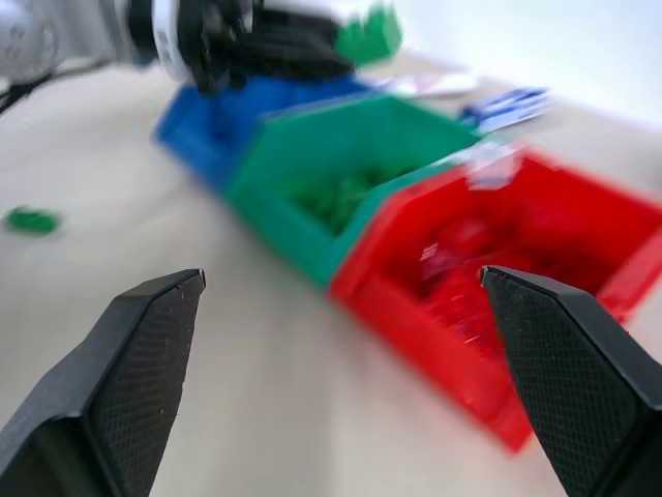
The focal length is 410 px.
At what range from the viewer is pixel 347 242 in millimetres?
238

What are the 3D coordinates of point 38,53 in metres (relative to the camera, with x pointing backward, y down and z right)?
(-0.244, -0.117, -0.173)

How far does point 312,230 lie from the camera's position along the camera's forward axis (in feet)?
0.864

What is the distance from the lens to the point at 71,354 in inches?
2.48

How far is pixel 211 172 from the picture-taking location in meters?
0.318

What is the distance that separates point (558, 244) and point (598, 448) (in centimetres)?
23.2

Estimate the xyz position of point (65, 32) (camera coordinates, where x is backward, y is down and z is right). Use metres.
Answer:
(-0.244, -0.129, -0.156)

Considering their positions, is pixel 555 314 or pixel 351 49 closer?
pixel 555 314

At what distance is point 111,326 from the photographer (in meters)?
0.067

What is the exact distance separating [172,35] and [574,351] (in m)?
0.246

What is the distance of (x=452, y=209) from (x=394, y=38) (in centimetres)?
10.9

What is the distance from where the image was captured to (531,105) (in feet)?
1.788

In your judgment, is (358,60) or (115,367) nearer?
(115,367)

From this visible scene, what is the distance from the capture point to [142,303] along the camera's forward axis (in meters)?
0.072

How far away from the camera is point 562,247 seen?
264mm

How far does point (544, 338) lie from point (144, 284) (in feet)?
0.259

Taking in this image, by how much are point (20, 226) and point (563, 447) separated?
35.4 cm

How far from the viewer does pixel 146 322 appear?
70mm

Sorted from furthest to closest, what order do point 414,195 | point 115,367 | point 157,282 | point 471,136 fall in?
point 471,136, point 414,195, point 157,282, point 115,367

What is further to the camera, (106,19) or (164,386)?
(106,19)

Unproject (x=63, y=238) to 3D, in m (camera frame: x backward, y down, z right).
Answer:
(-0.309, -0.007, -0.199)

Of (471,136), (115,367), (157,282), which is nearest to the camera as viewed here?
(115,367)
